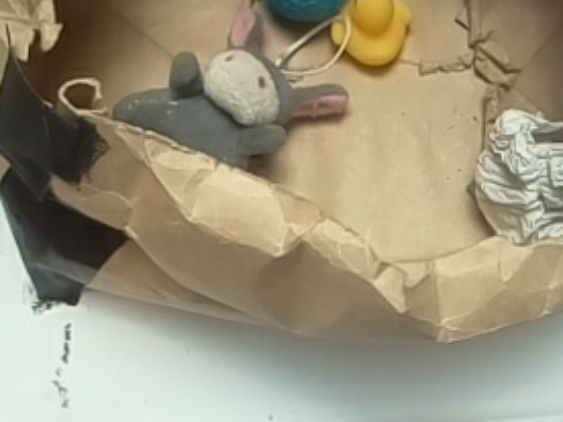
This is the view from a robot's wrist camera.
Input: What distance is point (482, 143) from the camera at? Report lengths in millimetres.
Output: 307 millimetres
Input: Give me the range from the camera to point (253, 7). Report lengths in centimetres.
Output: 32.4 centimetres
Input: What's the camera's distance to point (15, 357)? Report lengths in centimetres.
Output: 28.8 centimetres
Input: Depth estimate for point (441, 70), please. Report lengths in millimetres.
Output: 317 millimetres
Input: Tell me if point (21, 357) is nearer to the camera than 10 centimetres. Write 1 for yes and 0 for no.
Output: 0
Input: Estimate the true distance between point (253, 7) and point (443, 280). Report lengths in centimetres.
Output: 18.5 centimetres
